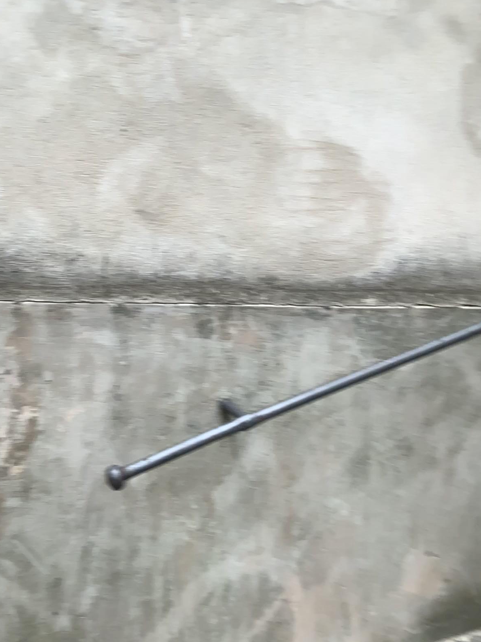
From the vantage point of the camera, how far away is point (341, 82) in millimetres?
1728

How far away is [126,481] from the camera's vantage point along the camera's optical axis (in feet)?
5.07

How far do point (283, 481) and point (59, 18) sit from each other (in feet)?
4.08

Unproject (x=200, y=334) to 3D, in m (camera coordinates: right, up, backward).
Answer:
(-0.10, -0.03, -1.59)

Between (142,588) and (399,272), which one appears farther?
(399,272)

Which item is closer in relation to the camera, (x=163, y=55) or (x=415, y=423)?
(x=163, y=55)

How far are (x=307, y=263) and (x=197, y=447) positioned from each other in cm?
55

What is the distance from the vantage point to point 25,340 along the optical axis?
56.5 inches

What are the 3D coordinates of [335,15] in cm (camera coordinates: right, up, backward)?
(25, 82, -170)

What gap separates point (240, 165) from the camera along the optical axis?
5.37 feet

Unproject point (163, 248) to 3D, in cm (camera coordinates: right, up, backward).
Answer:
(-19, 18, -157)

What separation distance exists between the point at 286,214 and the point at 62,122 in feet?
1.97

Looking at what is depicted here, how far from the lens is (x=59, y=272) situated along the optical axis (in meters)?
1.47

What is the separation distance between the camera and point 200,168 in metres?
1.60

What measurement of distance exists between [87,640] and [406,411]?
0.99 meters

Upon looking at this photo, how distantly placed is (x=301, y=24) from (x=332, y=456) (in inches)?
44.8

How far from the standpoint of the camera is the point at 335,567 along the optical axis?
1775 millimetres

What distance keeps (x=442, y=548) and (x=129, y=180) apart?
1.35m

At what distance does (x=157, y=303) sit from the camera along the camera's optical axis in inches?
60.7

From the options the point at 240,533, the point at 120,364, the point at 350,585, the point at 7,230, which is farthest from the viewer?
the point at 350,585

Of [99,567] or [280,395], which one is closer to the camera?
[99,567]

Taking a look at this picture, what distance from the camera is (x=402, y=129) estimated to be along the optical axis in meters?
1.81

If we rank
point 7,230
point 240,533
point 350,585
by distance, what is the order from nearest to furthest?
point 7,230
point 240,533
point 350,585
